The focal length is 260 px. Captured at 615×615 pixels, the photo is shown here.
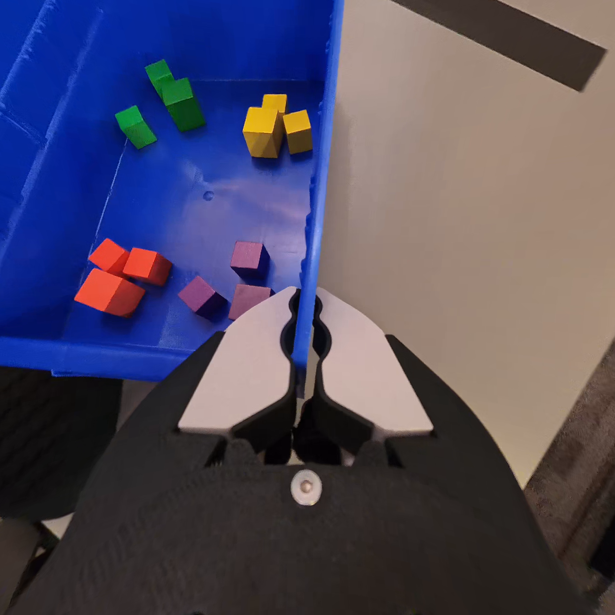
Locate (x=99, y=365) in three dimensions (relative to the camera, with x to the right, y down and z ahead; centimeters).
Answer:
(-11.0, 3.1, 13.6)

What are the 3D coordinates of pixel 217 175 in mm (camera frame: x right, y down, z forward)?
(-80, -117, 227)

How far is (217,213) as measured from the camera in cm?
21.8

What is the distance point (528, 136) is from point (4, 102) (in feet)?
1.261

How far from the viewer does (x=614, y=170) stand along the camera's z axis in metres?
0.215

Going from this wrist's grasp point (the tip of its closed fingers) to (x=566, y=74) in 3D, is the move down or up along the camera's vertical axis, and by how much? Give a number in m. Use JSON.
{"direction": "up", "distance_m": 0.198}

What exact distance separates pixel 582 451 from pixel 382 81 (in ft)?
5.044

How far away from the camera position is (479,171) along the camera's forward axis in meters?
0.223

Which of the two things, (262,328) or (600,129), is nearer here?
(262,328)

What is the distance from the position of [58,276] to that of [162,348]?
95 mm

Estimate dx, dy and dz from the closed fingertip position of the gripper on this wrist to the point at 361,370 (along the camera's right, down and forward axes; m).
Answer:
(0.017, 0.028, -0.064)

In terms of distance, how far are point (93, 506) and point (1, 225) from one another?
0.208 metres

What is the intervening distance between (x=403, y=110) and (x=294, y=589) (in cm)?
30.9

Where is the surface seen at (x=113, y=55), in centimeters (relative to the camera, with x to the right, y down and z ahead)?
(-16.5, -21.4, 21.9)

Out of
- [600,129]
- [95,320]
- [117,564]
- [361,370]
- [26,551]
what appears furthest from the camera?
[26,551]

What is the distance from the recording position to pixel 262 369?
0.262 ft

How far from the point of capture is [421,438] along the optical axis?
62mm

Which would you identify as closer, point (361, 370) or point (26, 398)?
point (361, 370)

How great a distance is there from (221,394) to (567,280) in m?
0.274

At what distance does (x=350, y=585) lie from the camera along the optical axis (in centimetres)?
3.9

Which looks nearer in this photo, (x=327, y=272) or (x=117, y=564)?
(x=117, y=564)

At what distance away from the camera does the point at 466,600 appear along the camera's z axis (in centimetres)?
3.8

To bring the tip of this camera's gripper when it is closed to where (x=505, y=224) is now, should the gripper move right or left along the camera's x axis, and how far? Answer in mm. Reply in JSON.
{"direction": "right", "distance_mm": 166}

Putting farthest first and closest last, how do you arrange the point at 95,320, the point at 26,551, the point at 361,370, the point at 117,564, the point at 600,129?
the point at 26,551 > the point at 600,129 > the point at 95,320 > the point at 361,370 > the point at 117,564

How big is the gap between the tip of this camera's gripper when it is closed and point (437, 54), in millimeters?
274

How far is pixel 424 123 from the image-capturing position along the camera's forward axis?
0.232 m

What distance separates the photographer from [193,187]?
22.5cm
